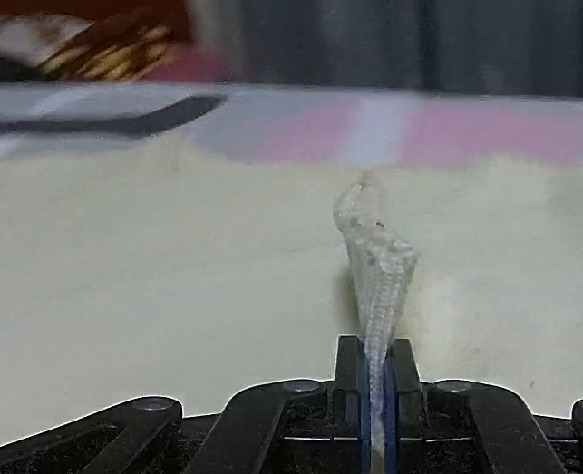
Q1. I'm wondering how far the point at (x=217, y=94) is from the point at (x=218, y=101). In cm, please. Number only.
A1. 1.7

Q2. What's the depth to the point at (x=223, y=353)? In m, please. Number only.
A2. 0.223

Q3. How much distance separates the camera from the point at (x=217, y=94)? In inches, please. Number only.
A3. 15.9

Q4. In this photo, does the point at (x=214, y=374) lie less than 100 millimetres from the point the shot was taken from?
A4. no

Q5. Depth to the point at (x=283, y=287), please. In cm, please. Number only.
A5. 24.4

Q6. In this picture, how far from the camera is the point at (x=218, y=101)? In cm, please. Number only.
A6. 38.9

